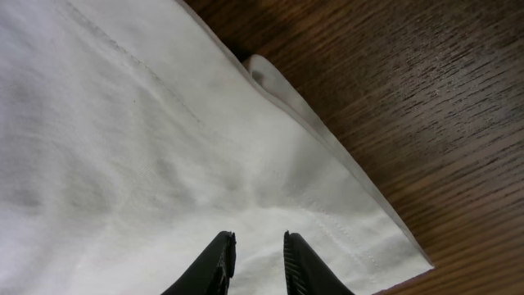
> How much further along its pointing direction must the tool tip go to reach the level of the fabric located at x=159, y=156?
roughly 0.9 inches
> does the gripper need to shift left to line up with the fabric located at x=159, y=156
yes
